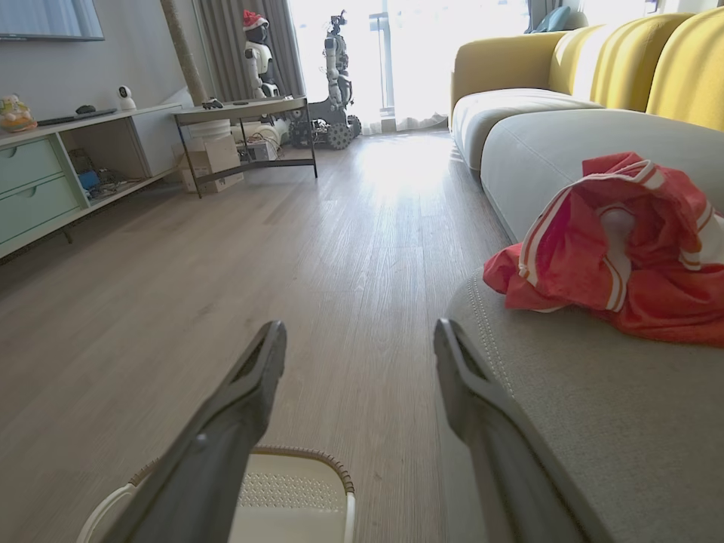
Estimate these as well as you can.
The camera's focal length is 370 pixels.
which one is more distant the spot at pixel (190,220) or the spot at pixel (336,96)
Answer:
The spot at pixel (336,96).
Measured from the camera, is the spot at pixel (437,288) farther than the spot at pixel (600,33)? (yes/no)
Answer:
No.
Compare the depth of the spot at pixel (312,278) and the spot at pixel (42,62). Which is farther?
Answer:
The spot at pixel (42,62).
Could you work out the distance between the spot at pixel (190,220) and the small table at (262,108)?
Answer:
81 centimeters.
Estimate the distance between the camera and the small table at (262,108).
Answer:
221 centimeters.
